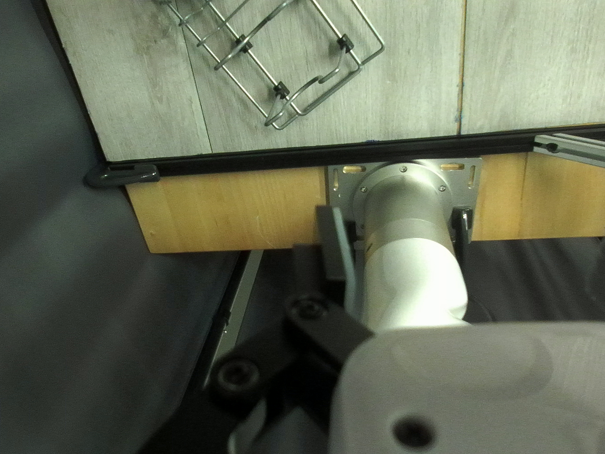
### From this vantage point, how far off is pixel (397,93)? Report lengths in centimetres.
52.9 centimetres

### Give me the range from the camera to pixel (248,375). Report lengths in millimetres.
95 millimetres

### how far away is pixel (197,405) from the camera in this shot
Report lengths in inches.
3.6 inches

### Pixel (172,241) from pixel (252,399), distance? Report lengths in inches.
24.7 inches

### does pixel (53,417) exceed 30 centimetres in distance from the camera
yep

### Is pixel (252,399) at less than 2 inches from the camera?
nope

